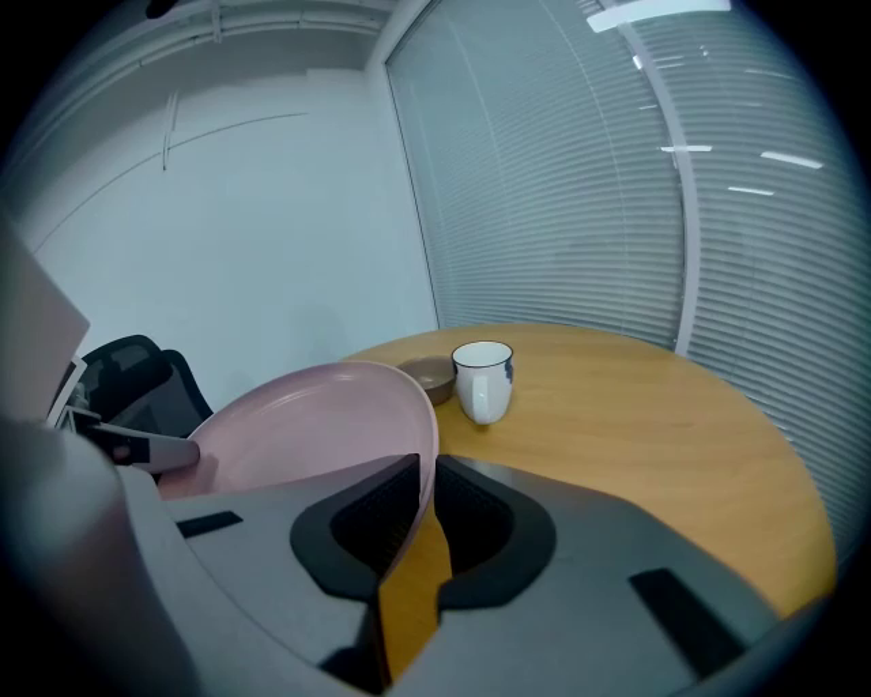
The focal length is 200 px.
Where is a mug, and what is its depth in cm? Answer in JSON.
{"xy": [477, 392], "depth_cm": 21.3}
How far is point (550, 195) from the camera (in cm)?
45.9
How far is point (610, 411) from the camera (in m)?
0.207
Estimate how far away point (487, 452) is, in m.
0.204
